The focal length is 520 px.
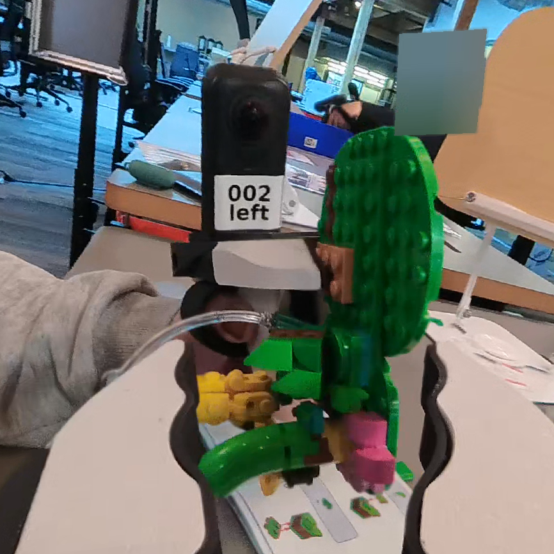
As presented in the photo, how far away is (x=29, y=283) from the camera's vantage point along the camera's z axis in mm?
321

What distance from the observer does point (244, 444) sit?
0.497ft

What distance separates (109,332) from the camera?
0.290 m

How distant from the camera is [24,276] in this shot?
327 mm

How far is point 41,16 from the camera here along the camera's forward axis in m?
1.142

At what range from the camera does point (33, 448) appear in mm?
290

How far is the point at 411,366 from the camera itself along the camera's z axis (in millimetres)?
535

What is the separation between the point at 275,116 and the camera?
28.9 centimetres
